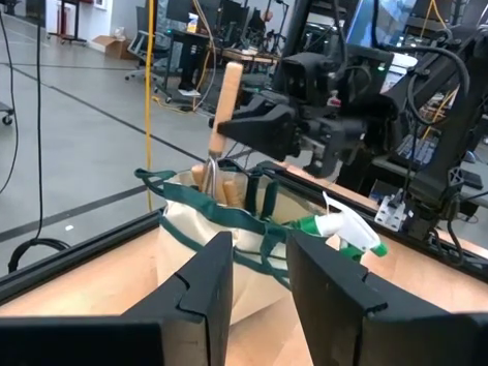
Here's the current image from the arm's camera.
Need depth of the wooden tool handle near (234, 69) from the camera. [millimeters] Digits only.
Answer: 325
Relative to my fingertips, how far to the side is the wooden tool handle near (234, 69)? [millimeters]
Answer: 3 left
In camera terms, does the TCP go up or down to point at the wooden tool handle near (234, 69)?
Answer: up
